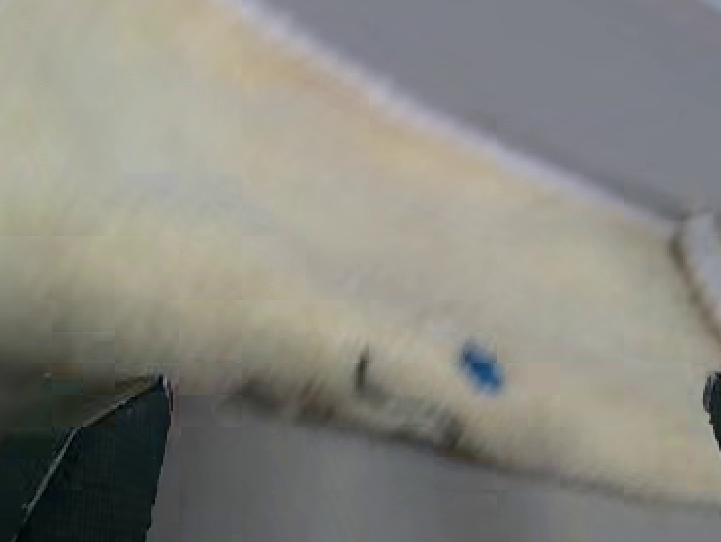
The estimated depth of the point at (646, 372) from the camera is 189 mm.
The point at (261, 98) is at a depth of 176 mm.
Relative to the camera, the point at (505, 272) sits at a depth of 188 mm.
